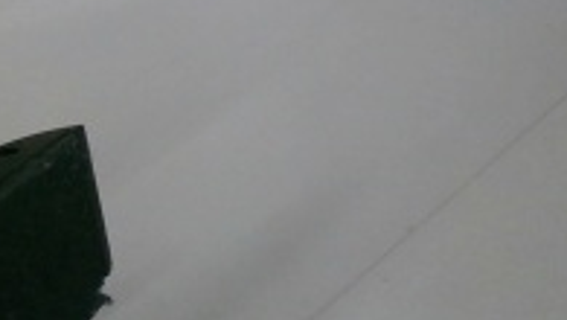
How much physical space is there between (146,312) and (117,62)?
12.7 cm

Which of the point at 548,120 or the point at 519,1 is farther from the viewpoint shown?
the point at 519,1

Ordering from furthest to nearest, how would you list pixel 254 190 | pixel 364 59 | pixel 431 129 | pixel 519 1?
pixel 519 1 > pixel 364 59 > pixel 431 129 > pixel 254 190

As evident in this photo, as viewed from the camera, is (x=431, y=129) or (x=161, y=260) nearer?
(x=161, y=260)

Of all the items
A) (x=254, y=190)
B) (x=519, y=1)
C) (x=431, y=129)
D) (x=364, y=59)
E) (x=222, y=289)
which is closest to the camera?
(x=222, y=289)

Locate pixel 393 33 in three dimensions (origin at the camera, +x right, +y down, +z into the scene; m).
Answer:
(0.060, -0.067, 0.338)

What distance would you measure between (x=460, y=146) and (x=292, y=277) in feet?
0.350

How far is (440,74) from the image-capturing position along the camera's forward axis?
322mm

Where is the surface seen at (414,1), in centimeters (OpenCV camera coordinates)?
(7.4, -8.9, 35.6)

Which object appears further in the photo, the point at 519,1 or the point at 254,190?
the point at 519,1

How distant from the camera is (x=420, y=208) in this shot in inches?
10.65

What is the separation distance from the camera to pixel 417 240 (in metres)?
0.261

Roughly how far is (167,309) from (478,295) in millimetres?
122

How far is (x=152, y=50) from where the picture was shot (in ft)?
1.040

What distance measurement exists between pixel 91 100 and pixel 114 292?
9.5 centimetres

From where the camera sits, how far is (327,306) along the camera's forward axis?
24.1 cm

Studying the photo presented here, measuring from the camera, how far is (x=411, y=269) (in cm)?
25.2

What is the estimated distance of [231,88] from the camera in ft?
1.003

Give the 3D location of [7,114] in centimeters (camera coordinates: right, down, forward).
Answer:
(-11.5, -1.8, 28.7)

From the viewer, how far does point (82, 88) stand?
0.300 m

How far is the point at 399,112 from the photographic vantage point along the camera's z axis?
30.5 centimetres

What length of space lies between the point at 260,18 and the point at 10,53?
117mm

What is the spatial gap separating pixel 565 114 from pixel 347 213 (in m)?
0.134
